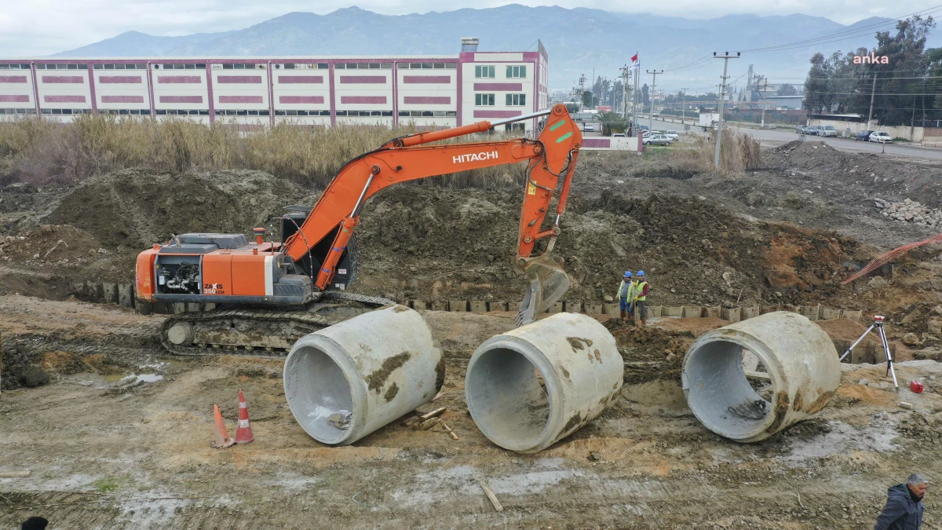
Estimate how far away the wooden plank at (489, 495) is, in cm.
698.0
